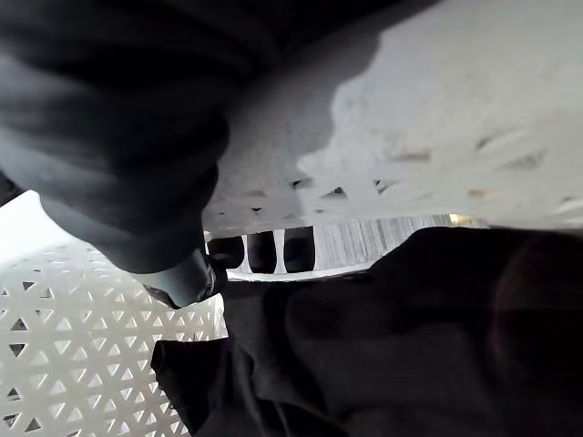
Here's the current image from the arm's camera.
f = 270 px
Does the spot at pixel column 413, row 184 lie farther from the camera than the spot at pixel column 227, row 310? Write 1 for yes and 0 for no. 0
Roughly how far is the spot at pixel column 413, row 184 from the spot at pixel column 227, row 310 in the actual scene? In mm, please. 106 millimeters
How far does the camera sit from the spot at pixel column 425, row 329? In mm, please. 102 millimeters
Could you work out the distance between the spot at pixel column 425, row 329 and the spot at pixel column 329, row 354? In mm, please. 40 millimeters
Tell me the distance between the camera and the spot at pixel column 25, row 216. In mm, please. 87 millimeters
